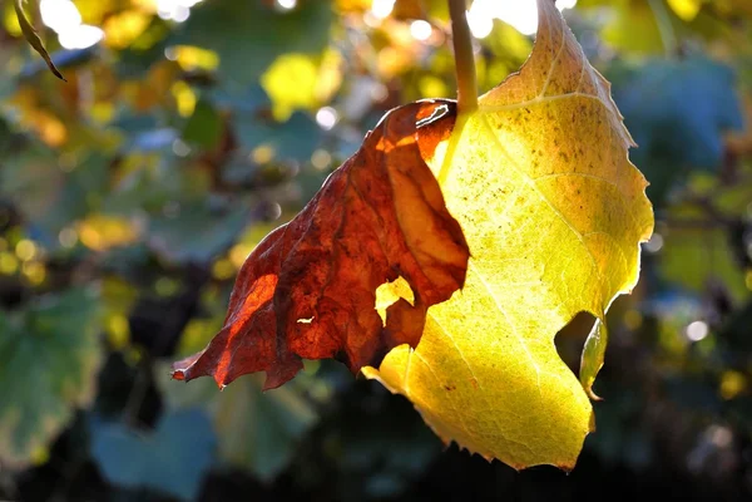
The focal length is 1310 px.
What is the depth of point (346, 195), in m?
0.296
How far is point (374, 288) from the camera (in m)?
0.297
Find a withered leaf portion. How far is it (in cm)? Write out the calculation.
Position in the image: (346, 261)
Edges: (226, 384), (454, 111)
Size in the image = √((454 - 226)² + (384 - 111)²) = 356 px
Physical size ≈ 8.0 cm
Distance = focal length · physical size / size in the image = 1310 · 8.0 / 356 = 29.4 cm
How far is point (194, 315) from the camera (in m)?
0.667
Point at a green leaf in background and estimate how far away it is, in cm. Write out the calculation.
Position in the image: (248, 419)
Edges: (158, 382), (300, 441)
Size in the image = √((300 - 158)² + (441 - 382)²) = 154 px
Physical size ≈ 7.3 cm
Distance = focal length · physical size / size in the image = 1310 · 7.3 / 154 = 62.1 cm
